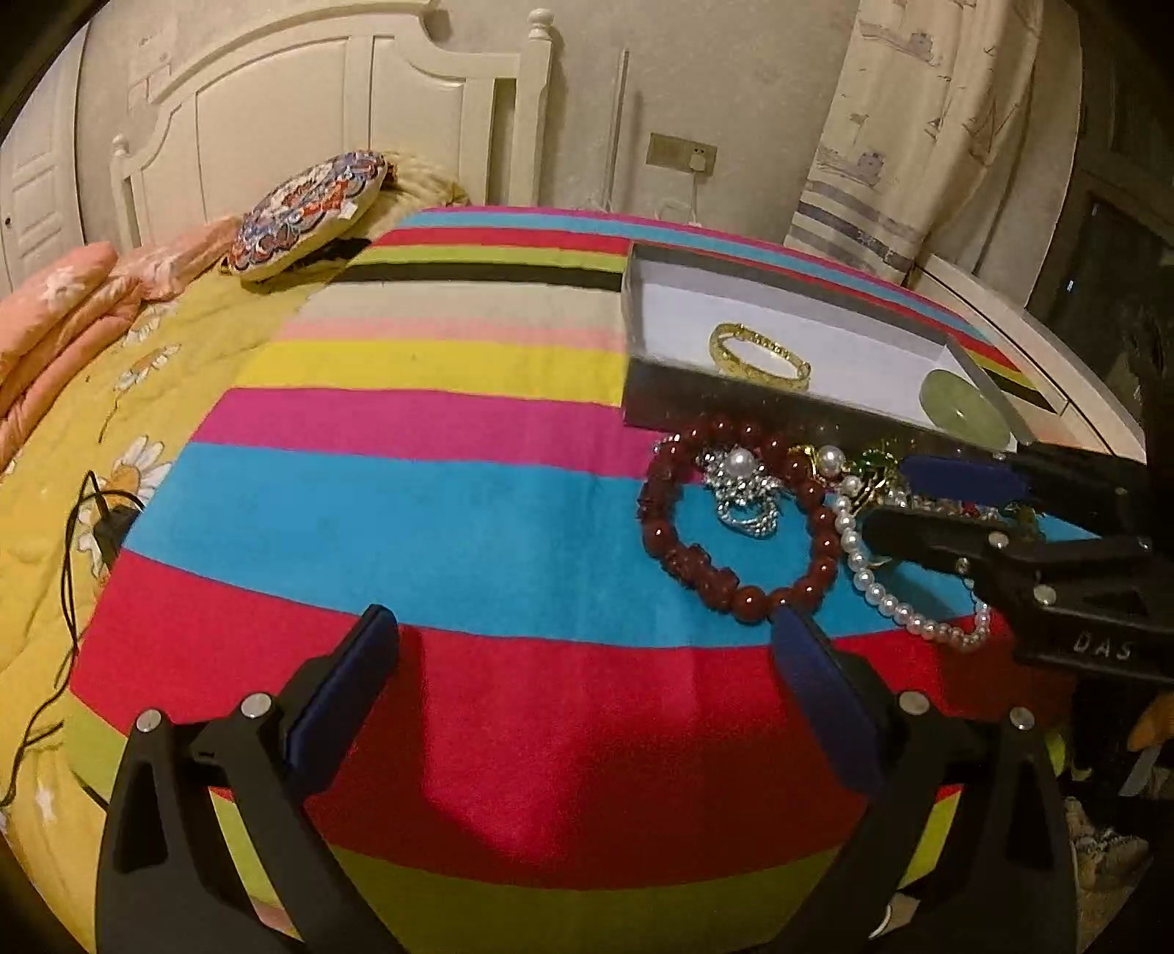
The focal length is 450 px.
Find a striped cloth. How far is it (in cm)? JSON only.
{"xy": [585, 759], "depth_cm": 9.8}
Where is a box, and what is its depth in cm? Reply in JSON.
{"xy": [870, 356], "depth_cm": 27.7}
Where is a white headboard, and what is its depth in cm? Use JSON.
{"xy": [438, 111], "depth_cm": 77.2}
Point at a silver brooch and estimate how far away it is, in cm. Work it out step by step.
Pixel: (739, 478)
Edge pixels: (728, 450), (766, 537)
Span in pixels = √((766 − 728)² + (537 − 450)²) = 95 px
Physical span ≈ 3.5 cm
Distance from the camera = focal length × physical span ÷ span in pixels = 450 × 3.5 ÷ 95 = 16.6 cm
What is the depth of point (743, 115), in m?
0.808
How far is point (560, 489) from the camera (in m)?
0.160
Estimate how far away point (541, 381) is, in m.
0.205
